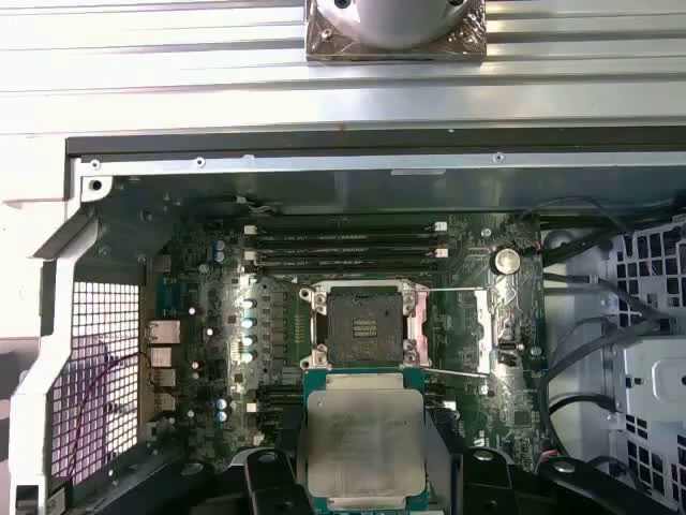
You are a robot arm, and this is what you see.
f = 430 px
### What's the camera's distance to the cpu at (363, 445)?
15.6 centimeters

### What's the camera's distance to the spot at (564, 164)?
19.4 centimeters

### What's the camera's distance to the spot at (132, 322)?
29.5 centimeters

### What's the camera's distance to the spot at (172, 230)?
30.1 centimeters

